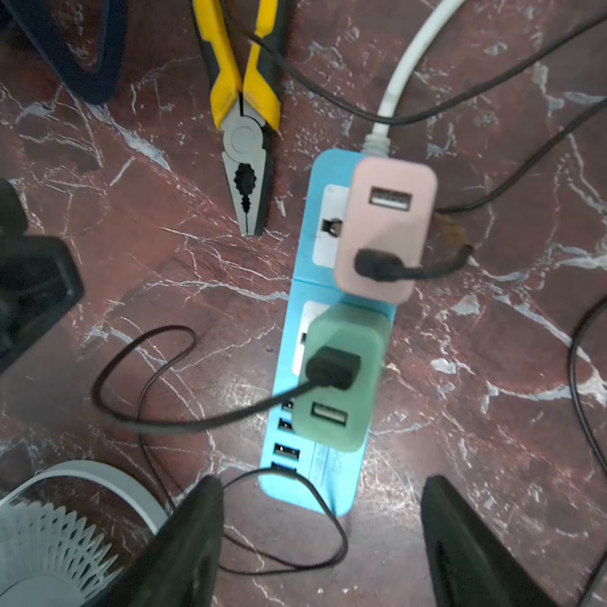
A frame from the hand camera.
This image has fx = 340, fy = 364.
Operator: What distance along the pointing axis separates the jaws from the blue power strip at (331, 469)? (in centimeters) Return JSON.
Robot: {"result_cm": 5.0}
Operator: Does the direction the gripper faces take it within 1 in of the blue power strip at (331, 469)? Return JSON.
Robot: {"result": false}
